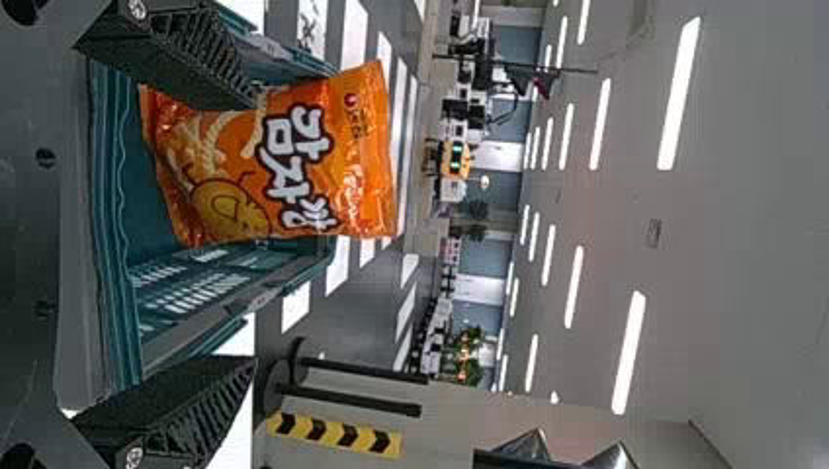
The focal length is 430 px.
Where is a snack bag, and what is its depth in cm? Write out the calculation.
Pixel: (274, 170)
Endpoints: (157, 171), (388, 148)
Apparent span = sqrt((388 - 157)^2 + (171 - 148)^2) = 232 px
True span: about 21.8 cm
Depth = focal length * true span / apparent span = 430 * 21.8 / 232 = 40.4 cm
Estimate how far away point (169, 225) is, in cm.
42.2
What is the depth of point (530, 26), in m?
11.54
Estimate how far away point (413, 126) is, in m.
6.16
